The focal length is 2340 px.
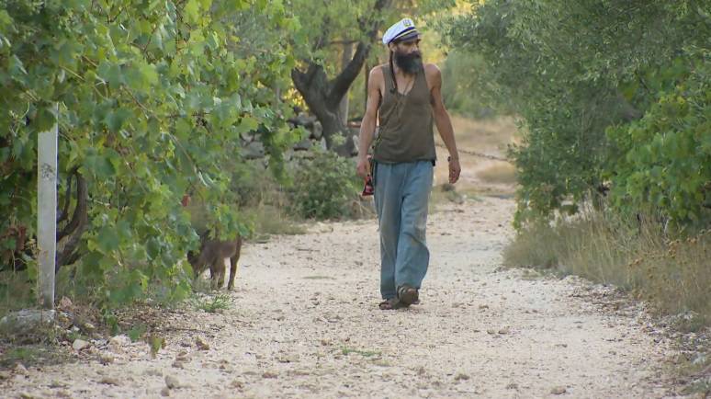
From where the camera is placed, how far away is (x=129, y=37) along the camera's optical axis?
1035cm

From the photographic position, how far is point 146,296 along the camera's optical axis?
14539 mm

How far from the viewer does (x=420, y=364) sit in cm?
1178

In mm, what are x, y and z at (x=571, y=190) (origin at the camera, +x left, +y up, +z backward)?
(-2125, 86, -22984)

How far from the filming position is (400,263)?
51.2 ft

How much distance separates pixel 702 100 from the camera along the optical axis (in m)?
15.6

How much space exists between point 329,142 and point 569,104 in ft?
60.9

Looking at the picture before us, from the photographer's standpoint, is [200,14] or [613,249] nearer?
[200,14]

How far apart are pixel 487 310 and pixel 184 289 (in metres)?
3.95

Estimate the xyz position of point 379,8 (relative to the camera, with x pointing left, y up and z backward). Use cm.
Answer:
(-38, 299, -3669)

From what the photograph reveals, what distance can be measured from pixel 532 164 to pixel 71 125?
13145mm

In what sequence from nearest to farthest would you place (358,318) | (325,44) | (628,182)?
1. (358,318)
2. (628,182)
3. (325,44)

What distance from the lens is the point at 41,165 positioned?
11.9 meters

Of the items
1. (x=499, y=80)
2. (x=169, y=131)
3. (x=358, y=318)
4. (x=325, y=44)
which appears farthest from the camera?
(x=325, y=44)

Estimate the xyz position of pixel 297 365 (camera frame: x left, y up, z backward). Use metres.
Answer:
(0.29, -0.83, -11.67)

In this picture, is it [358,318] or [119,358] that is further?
[358,318]

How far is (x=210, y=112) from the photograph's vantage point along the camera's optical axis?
37.0 feet

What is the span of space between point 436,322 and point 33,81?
19.3 ft

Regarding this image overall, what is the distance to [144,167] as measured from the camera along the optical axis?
1014 cm

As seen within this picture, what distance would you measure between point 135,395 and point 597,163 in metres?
12.6

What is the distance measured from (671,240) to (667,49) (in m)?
2.68

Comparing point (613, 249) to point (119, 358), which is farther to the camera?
point (613, 249)

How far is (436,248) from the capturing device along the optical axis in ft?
89.6
